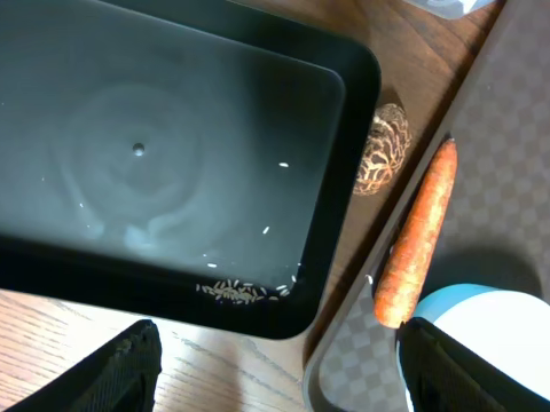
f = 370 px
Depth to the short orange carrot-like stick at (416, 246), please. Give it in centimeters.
The short orange carrot-like stick at (416, 246) sits about 25.2 centimeters away.
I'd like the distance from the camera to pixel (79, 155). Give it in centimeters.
24.2 centimeters or so.
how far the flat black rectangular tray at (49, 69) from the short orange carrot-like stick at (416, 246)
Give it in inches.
About 10.4 inches.
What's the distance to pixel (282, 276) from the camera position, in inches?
Looks like 10.5 inches.
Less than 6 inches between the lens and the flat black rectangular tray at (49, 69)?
nope
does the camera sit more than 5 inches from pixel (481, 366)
nope
